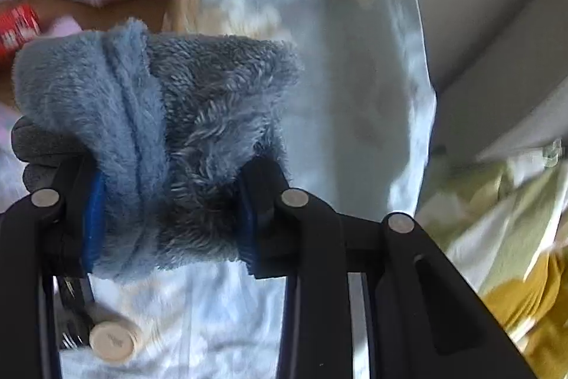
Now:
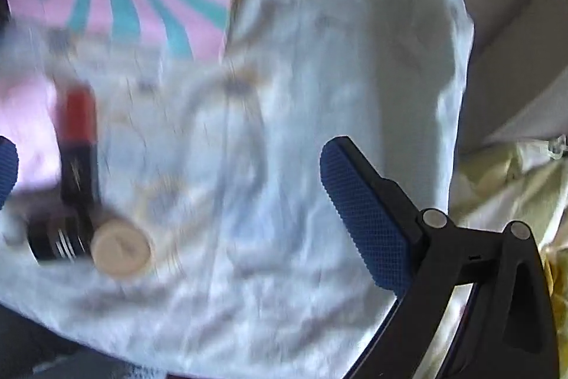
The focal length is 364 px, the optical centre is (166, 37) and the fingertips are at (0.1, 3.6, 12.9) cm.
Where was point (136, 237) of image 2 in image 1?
[122, 334]
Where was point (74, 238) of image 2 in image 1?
[75, 337]
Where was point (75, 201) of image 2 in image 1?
[72, 306]
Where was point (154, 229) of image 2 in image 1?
[139, 318]
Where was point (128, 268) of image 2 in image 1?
[120, 355]
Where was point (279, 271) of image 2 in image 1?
[245, 343]
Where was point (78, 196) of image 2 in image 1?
[73, 302]
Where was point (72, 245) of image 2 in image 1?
[74, 341]
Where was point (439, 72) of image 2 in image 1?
[396, 154]
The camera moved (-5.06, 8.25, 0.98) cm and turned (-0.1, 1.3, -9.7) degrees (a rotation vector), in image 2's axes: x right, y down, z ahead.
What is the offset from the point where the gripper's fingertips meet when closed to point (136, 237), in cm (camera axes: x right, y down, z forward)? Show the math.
Match in image 1: (122, 334)
Lens distortion: too large to triangulate
Estimated depth: about 16.9 cm
Right of the camera: about -1.6 cm
Down from the camera: about 10.4 cm
Offset = (right, down, depth) - fingertips = (-1.6, 10.4, 16.9) - (0.1, 3.6, 12.9) = (-1.7, 6.8, 4.0) cm
Is that point where the fingertips would close? no
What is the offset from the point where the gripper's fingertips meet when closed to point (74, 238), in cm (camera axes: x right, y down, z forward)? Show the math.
Match in image 1: (75, 337)
Lens distortion: too large to triangulate
Estimated depth: about 16.6 cm
Right of the camera: about -4.8 cm
Down from the camera: about 10.6 cm
Offset = (right, down, depth) - fingertips = (-4.8, 10.6, 16.6) - (0.1, 3.6, 12.9) = (-4.9, 7.0, 3.7) cm
Is that point where the fingertips would close? no
